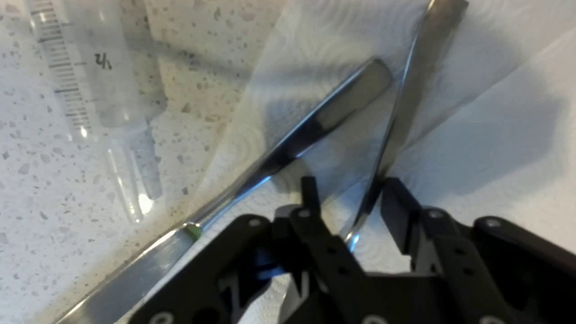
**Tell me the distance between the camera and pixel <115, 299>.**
6.7 inches

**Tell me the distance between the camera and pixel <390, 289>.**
3.5 inches

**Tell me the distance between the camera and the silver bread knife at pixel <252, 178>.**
6.3 inches

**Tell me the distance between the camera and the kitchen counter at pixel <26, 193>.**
6.1 inches

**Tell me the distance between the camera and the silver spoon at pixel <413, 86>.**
6.1 inches

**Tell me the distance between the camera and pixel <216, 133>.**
6.1 inches

